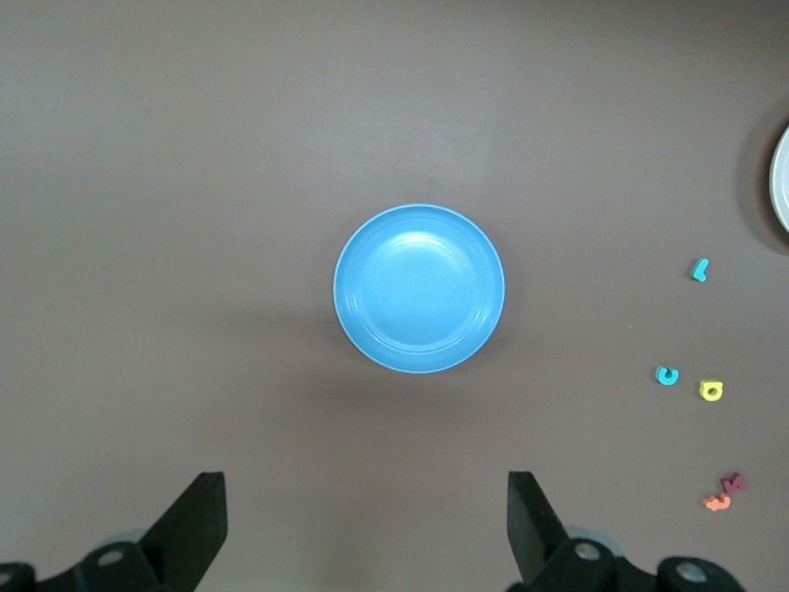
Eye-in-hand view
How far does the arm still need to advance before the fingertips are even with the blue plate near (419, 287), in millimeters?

around 410 millimeters

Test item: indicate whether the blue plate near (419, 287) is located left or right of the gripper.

right

